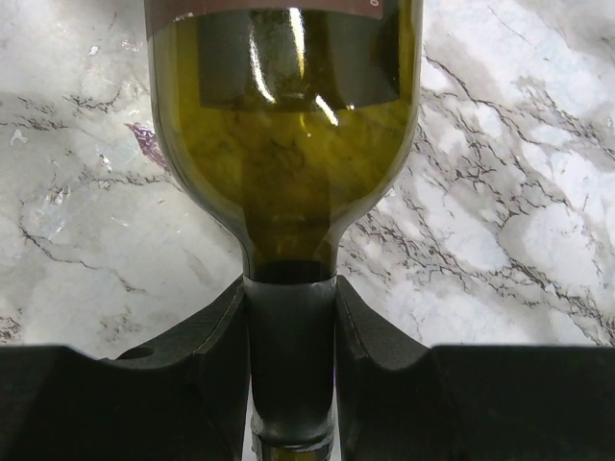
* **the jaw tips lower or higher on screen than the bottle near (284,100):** lower
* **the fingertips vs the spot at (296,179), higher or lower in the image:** lower
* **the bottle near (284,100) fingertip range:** 0.08 m
